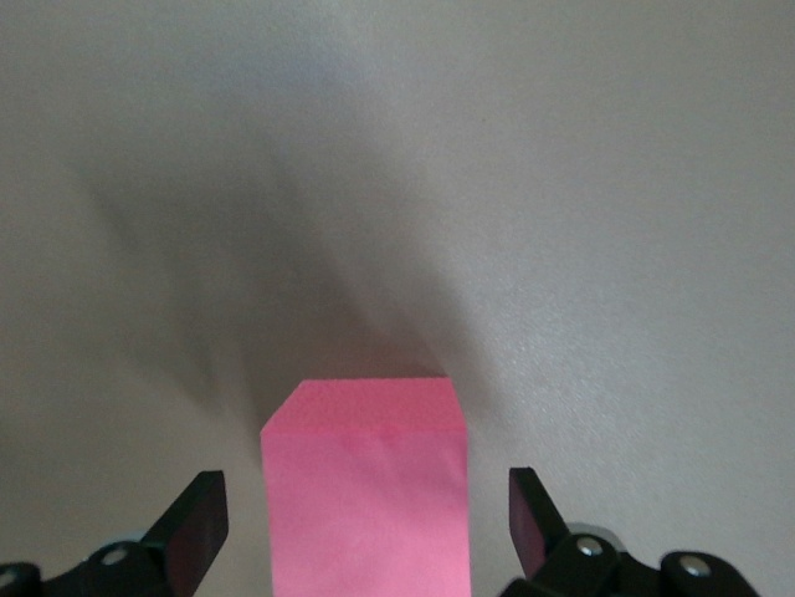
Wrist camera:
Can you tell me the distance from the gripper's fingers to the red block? ~0.030 m.
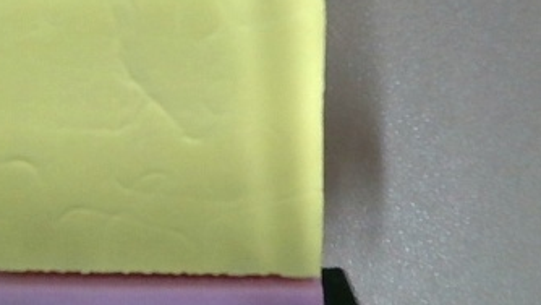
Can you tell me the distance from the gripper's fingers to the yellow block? ~0.084 m.
